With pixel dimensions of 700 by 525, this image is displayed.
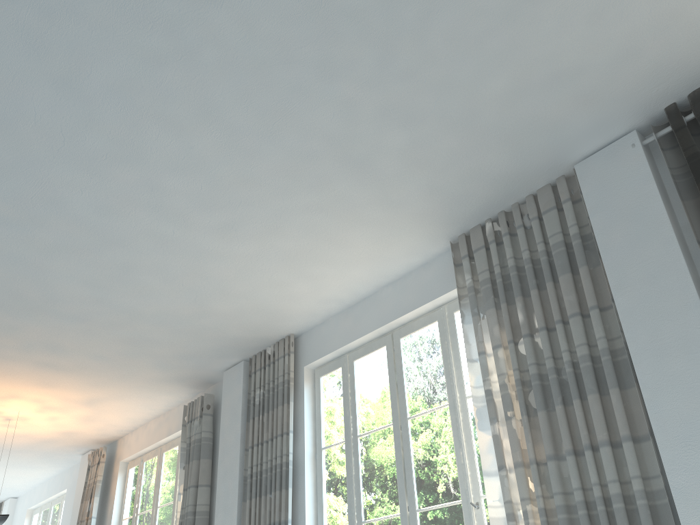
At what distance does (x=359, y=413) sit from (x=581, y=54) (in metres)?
2.96

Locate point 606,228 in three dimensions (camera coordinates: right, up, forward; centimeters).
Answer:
(136, 22, 321)

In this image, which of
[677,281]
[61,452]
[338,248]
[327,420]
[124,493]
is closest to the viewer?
[677,281]

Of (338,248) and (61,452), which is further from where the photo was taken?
(61,452)

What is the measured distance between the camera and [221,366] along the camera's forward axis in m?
5.95

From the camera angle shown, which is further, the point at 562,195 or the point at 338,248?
the point at 338,248

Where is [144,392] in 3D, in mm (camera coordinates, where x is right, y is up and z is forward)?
(-2197, -1303, 6484)

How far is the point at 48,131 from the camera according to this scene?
10.1ft

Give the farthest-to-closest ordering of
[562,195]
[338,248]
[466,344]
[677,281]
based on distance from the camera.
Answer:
1. [338,248]
2. [466,344]
3. [562,195]
4. [677,281]

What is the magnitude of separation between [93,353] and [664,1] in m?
5.08

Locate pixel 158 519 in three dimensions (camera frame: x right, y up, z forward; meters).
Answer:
(-2.11, -2.75, 6.69)

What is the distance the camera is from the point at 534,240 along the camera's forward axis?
145 inches

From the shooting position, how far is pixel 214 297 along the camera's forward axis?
185 inches

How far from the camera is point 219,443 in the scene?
5.94 meters

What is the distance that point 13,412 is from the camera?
270 inches

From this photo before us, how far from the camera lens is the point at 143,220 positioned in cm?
378

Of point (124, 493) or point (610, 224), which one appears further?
point (124, 493)

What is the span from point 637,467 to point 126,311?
12.4ft

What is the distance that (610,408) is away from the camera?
2.99 metres

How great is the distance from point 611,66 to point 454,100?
75 centimetres

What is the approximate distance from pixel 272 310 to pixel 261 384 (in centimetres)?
91

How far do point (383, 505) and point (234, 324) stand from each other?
1.93m

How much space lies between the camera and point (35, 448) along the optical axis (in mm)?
8196
